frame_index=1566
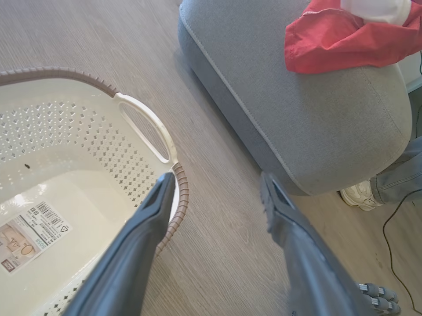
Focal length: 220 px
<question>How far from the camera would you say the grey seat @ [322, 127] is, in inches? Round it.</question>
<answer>The grey seat @ [322, 127] sits about 16 in away.</answer>
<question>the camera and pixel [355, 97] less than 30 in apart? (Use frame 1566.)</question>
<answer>yes</answer>
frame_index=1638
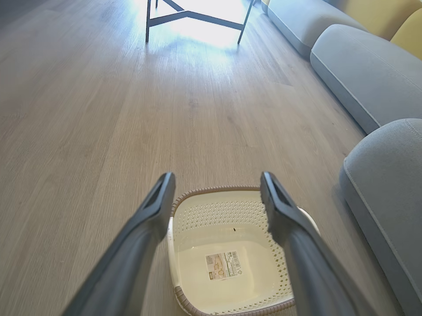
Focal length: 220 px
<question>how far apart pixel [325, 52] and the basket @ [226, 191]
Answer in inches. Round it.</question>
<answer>Roughly 56 in in a straight line.</answer>
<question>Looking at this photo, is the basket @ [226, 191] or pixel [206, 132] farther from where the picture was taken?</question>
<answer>Pixel [206, 132] lies farther out.</answer>
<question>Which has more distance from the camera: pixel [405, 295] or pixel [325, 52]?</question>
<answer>It would be pixel [325, 52].</answer>
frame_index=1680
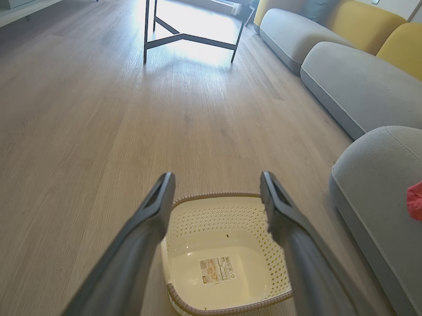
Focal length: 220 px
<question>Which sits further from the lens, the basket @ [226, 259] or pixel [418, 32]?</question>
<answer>The farther one is pixel [418, 32].</answer>
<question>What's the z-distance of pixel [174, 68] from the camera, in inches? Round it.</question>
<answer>That's 51 in.</answer>
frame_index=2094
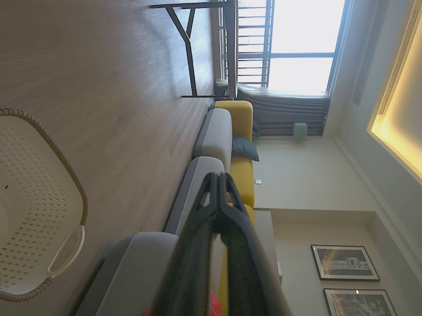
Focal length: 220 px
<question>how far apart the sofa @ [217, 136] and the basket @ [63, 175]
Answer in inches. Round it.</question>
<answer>It comes to 73 in.</answer>
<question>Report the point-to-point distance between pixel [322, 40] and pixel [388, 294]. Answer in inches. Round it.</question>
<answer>Around 140 in.</answer>
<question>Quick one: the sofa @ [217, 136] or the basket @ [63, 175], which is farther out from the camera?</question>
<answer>That's the sofa.</answer>
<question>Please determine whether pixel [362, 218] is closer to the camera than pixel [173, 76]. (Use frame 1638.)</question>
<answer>yes</answer>
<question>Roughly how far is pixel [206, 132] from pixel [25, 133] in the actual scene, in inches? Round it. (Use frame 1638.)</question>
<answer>roughly 22 in</answer>
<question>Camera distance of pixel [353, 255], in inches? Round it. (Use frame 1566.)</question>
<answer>The depth is 28 in.</answer>
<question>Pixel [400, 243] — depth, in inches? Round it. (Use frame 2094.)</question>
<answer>88 in or so.</answer>
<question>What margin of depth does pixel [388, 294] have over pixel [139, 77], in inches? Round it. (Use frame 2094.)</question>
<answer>44 in, approximately.</answer>
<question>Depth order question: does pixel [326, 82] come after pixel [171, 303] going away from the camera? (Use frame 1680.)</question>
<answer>yes</answer>
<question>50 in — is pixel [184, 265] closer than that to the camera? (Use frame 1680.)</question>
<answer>yes</answer>
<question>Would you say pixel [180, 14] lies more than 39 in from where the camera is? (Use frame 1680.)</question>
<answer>yes</answer>
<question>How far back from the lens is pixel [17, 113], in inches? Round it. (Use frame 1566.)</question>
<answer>Depth: 10 in.</answer>
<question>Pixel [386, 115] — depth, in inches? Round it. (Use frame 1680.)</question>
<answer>It's 37 in away.</answer>
